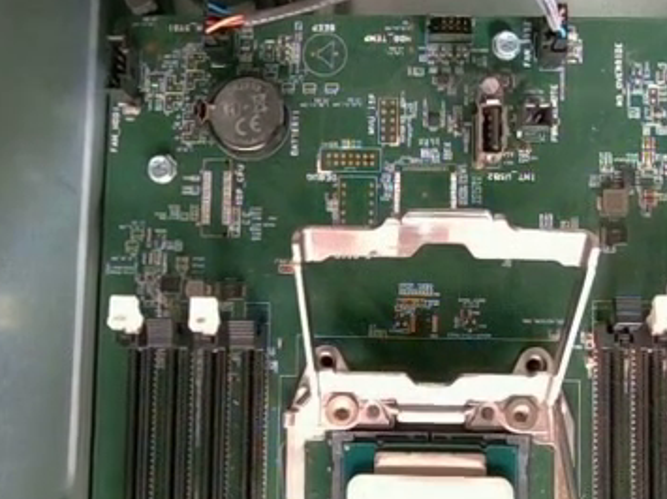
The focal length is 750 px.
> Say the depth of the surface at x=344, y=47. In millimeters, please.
208
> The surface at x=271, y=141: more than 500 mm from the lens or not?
No
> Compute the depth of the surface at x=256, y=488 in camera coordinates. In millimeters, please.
195
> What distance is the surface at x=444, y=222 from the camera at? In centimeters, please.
14.2
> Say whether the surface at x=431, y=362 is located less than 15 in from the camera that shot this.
Yes
